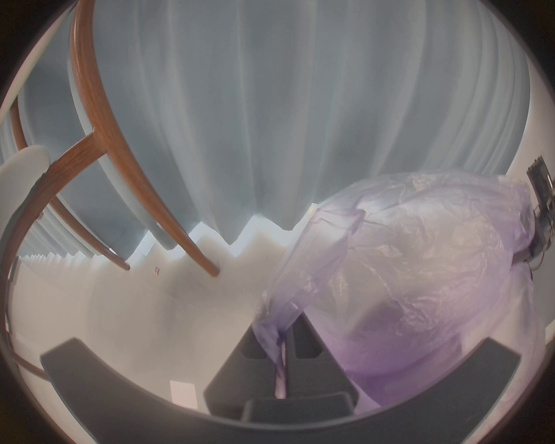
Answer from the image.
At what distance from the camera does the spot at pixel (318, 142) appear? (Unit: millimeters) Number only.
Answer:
300
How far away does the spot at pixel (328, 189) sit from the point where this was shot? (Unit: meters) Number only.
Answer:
0.444
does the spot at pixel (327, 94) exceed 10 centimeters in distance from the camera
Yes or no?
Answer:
yes
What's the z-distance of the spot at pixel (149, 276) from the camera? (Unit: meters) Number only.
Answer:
0.370
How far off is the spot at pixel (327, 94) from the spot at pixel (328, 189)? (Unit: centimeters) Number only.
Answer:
26.6
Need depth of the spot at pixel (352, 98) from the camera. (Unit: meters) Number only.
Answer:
0.243
